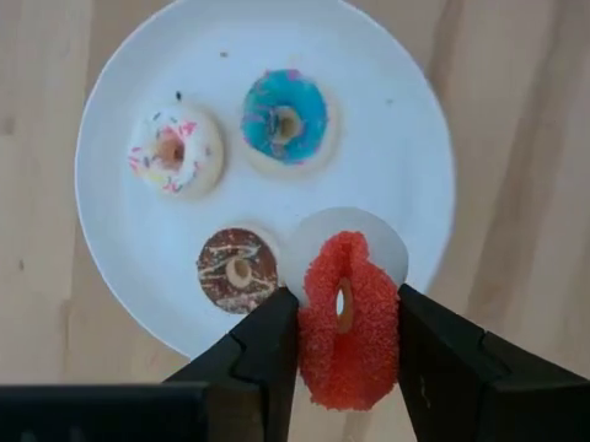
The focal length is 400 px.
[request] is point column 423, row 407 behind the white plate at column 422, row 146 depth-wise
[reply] no
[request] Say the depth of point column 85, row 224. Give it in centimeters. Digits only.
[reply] 22.0
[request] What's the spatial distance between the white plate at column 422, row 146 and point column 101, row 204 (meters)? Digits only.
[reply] 0.176
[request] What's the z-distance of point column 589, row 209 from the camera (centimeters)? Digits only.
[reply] 19.0
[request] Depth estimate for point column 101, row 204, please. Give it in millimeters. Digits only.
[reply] 225
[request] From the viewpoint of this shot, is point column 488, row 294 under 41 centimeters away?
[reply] yes
